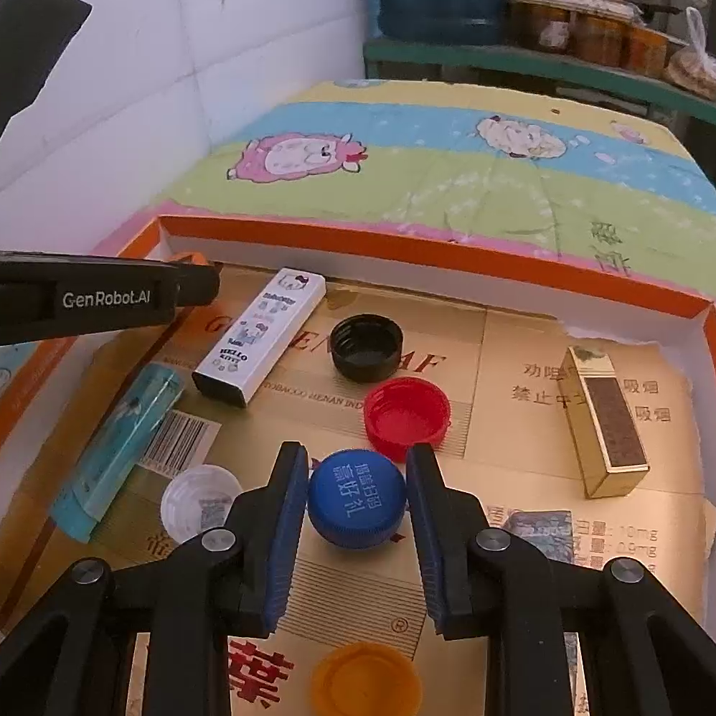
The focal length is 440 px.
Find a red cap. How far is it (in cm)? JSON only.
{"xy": [405, 411], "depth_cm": 16.1}
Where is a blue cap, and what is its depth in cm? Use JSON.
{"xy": [358, 495], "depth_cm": 12.0}
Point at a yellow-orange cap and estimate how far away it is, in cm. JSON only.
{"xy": [366, 686], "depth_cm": 9.9}
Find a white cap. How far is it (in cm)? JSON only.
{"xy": [198, 498], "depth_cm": 13.8}
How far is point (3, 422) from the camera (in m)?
0.146
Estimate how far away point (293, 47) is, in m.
0.494
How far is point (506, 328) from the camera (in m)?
0.196
